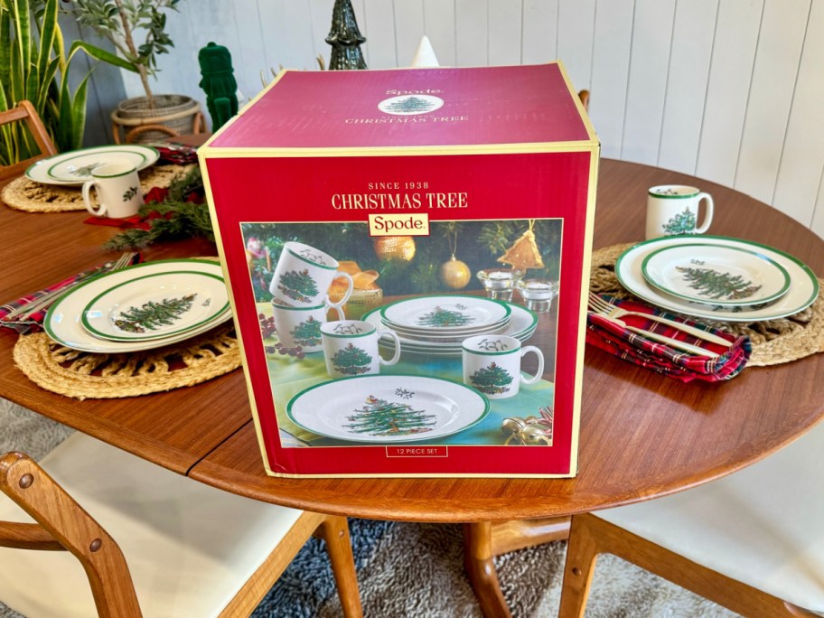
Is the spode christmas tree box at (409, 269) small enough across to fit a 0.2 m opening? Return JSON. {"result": false}
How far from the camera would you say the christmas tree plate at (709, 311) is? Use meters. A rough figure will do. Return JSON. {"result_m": 1.3}
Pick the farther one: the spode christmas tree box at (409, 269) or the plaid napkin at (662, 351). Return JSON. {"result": "plaid napkin"}
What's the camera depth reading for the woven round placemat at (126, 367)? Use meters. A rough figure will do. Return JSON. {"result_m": 1.3}
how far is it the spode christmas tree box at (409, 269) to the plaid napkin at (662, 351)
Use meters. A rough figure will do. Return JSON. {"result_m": 0.4}
